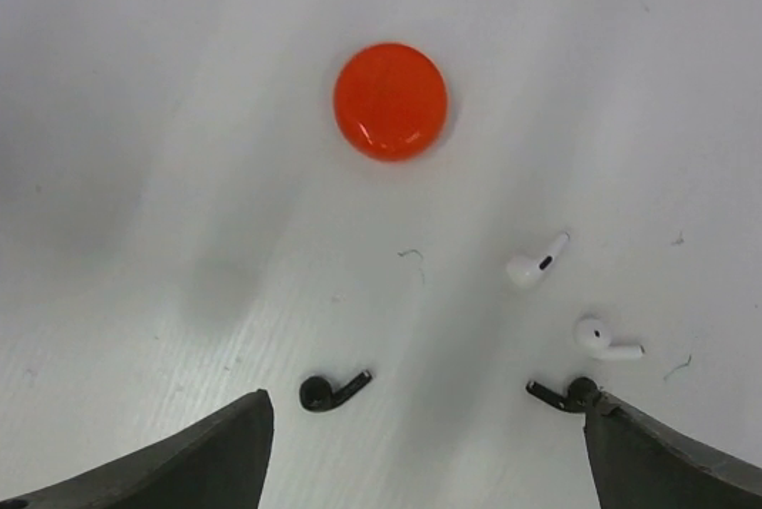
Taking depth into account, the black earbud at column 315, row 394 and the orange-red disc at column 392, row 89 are 13.3 centimetres apart.
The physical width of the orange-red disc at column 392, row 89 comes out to 4.8 centimetres.
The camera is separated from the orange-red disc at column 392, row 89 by 23.0 centimetres.
